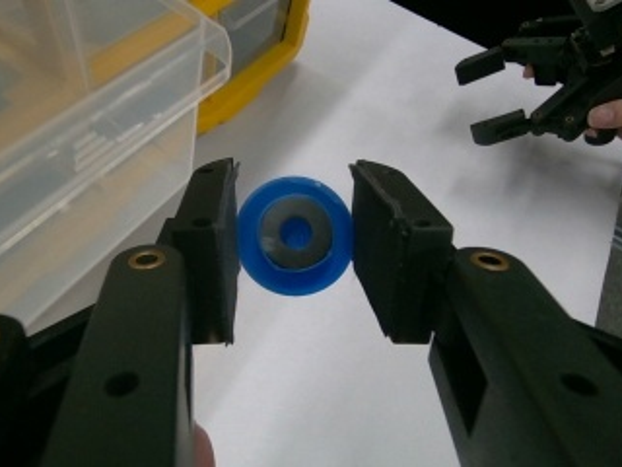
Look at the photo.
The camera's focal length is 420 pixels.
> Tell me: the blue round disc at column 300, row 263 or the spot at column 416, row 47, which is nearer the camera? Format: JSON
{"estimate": "blue round disc at column 300, row 263"}
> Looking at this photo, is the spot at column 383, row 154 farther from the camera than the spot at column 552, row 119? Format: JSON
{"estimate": true}
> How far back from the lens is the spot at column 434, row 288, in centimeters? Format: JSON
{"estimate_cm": 8.7}
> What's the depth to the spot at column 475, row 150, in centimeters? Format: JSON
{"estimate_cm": 43.6}
